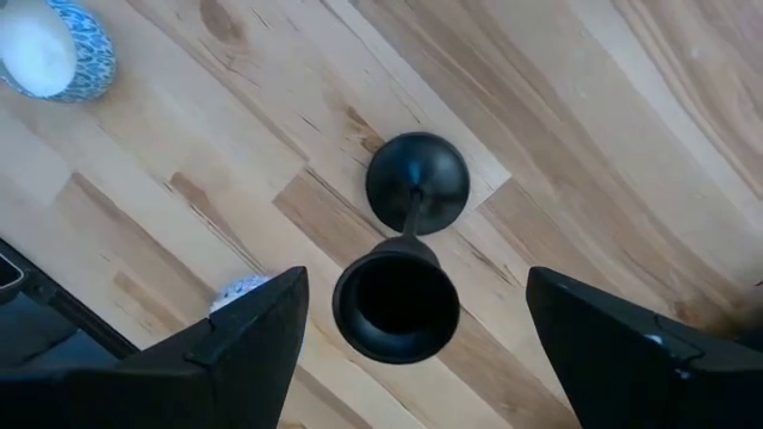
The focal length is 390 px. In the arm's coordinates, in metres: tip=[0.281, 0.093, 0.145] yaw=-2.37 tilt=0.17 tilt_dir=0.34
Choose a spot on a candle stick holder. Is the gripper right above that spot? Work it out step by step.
Candle stick holder: at (396, 297)
Spot straight below the gripper: (426, 282)
Offset right in the picture ≈ -0.008 m
Offset up in the picture ≈ -0.004 m
Picture right, in the arm's axes = (cos(yaw), sin(yaw)) = (cos(-2.37), sin(-2.37)) = (-0.717, -0.697)
Picture up, in the arm's axes = (-sin(yaw), cos(yaw)) = (0.697, -0.717)
Move = offset right × picture right + offset up × picture up = -0.008 × (-0.717, -0.697) + (-0.004) × (0.697, -0.717) = (0.003, 0.008) m
New position = tip + move = (0.281, 0.093) + (0.003, 0.008) = (0.284, 0.101) m
Length of the move = √(0.003² + 0.008²) = 0.009 m
Lined up (within 0.02 m)? 0.009 < 0.02, so yes
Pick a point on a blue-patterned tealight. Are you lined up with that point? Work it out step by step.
Blue-patterned tealight: at (56, 49)
Spot straight below the gripper: (426, 282)
Offset right in the picture ≈ -0.231 m
Offset up in the picture ≈ 0.078 m
Picture right, in the arm's axes = (cos(yaw), sin(yaw)) = (cos(-2.37), sin(-2.37)) = (-0.717, -0.697)
Picture up, in the arm's axes = (-sin(yaw), cos(yaw)) = (0.697, -0.717)
Move = offset right × picture right + offset up × picture up = -0.231 × (-0.717, -0.697) + 0.078 × (0.697, -0.717) = (0.220, 0.105) m
New position = tip + move = (0.281, 0.093) + (0.220, 0.105) = (0.501, 0.198) m
Length of the move = √(0.220² + 0.105²) = 0.244 m
Lined up (within 0.02 m)? 0.244 ≥ 0.02, so no
